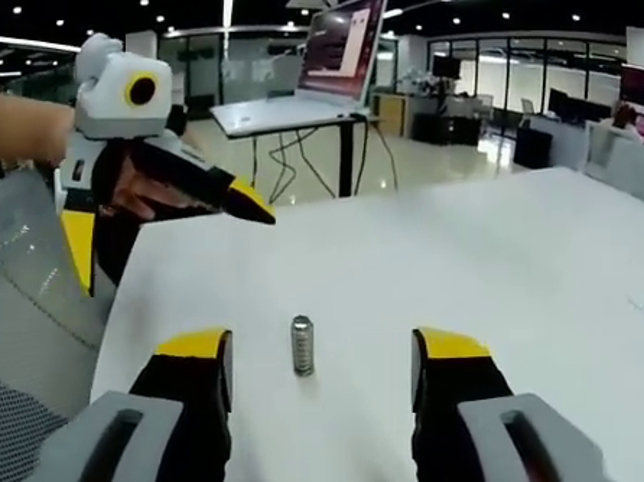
Query: What's the range from the camera to the surface at [286, 81]? A rough figure will do.
Result: roughly 478 centimetres
Query: Which is at less depth: the surface at [140, 72] or the surface at [301, 222]?
Result: the surface at [140, 72]
Query: Pick the nearer of the surface at [312, 430] and the surface at [152, 182].
Result: the surface at [312, 430]
Query: What's nearer the camera in this picture, the surface at [467, 136] or the surface at [257, 437]?
Result: the surface at [257, 437]
Query: Determine the distance from the surface at [467, 136] to the surface at [312, 430]. A rough figure will do.
Result: roughly 520 centimetres
Query: Compute the norm of the vector from the surface at [152, 182] to the surface at [140, 72]. A rough figure will do.
Result: roughly 11 centimetres
Query: Estimate the true distance between the surface at [286, 81] and the surface at [301, 222]. A rough figure will do.
Result: roughly 514 centimetres
